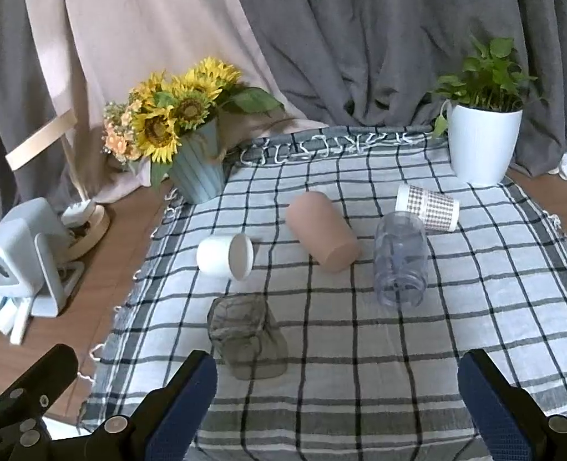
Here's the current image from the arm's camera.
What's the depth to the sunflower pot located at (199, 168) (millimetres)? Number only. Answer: 653
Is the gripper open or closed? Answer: It is open.
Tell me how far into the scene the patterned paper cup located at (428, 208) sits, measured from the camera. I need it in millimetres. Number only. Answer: 460
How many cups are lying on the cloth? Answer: There are five cups lying on the cloth.
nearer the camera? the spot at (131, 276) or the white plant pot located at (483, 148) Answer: white plant pot located at (483, 148)
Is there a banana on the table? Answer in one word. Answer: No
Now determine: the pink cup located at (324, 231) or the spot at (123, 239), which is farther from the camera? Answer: spot at (123, 239)
